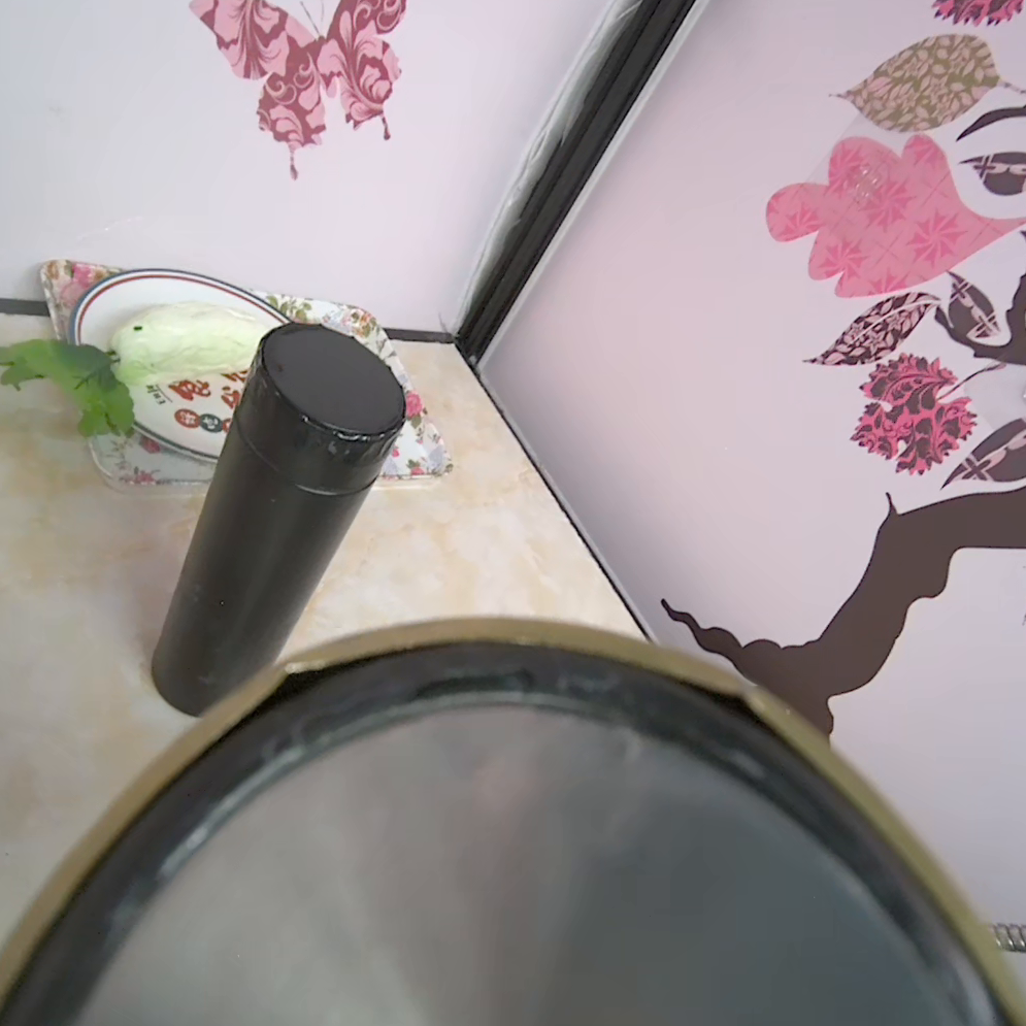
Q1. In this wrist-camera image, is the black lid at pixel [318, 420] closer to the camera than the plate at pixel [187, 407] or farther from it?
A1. closer

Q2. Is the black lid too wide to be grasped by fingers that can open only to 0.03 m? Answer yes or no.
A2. yes

